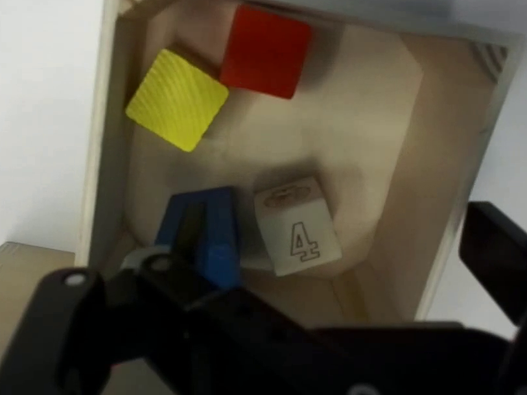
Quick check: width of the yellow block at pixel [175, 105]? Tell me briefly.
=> The yellow block at pixel [175, 105]: about 3.0 cm.
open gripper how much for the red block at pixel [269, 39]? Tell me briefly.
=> 2.9 cm or so.
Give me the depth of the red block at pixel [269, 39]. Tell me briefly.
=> Roughly 17.6 cm.
